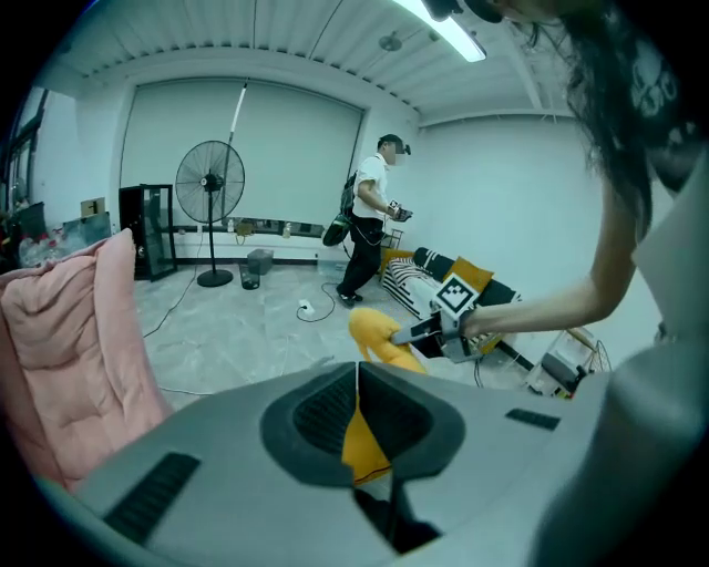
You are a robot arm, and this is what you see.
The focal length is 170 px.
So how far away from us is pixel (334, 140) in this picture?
198.1 cm
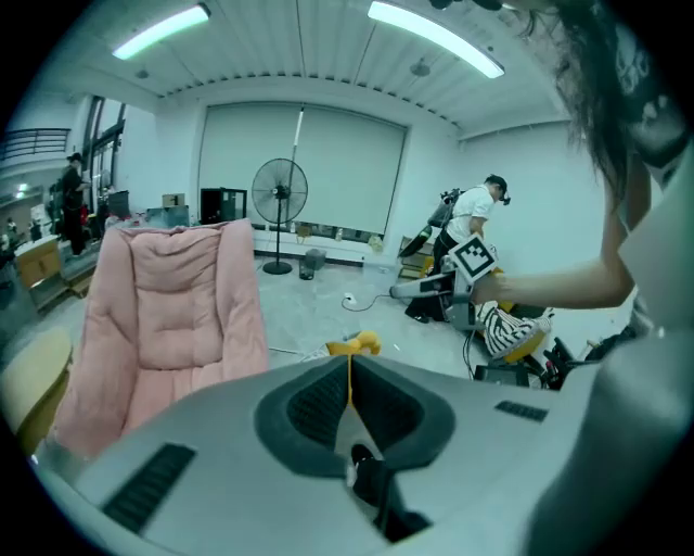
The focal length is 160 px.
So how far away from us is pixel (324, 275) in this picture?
230.2 cm
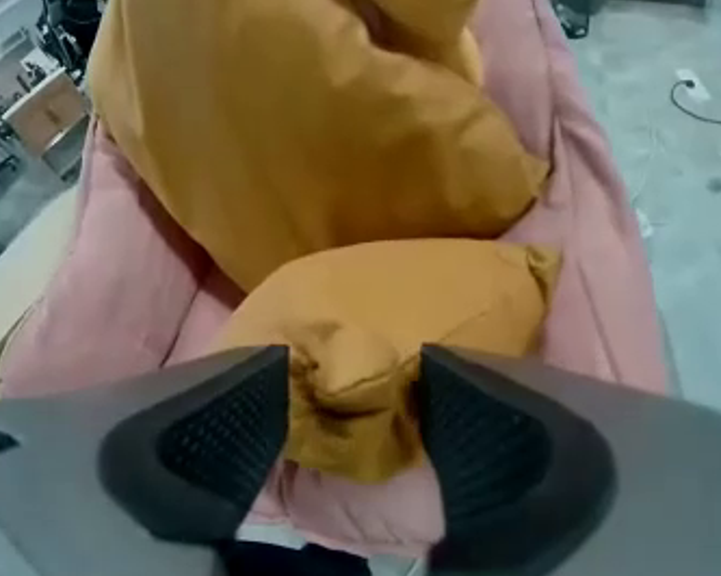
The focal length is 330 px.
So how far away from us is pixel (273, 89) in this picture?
19.0 cm
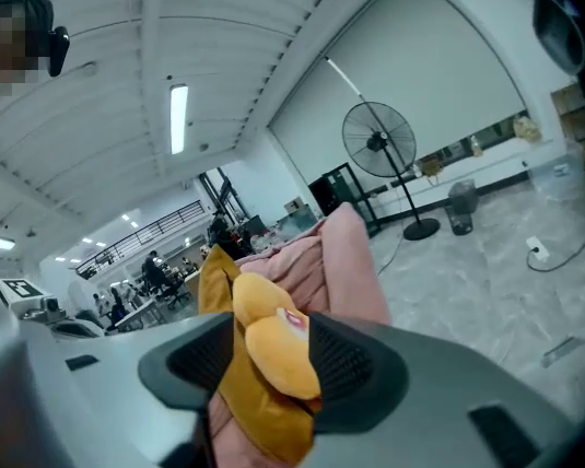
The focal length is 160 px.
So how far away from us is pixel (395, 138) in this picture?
132.4 cm
